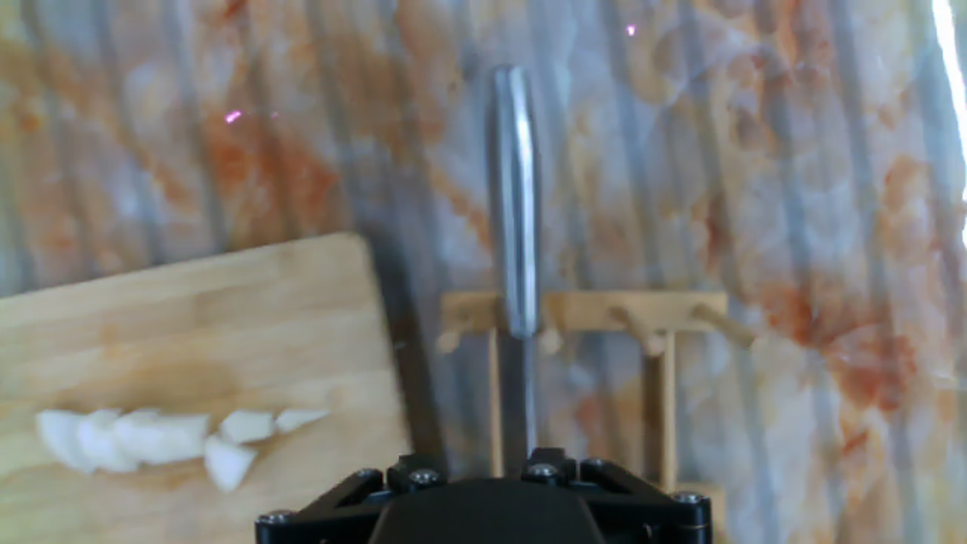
> If this photo were rotated a full 360 degrees, would the white radish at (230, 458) end up to the left or right of the grey handle?
left
> If a scanner bar swept this photo starting at its right side, which would it pass over later, the white radish or the grey handle?
the white radish
> To tow the cutting board at (247, 330) further from the centre of the photo, which side of it should the rope be tied to, left or right?
left
> Which side of the photo, top or bottom, should a crop start from so that the white radish disappears before the grey handle?
bottom
> Reading the image from its top edge downward, does the white radish come after the grey handle?
yes
> If this photo were cropped to just its right half, would most of the cutting board at (247, 330) survive the crop?
no
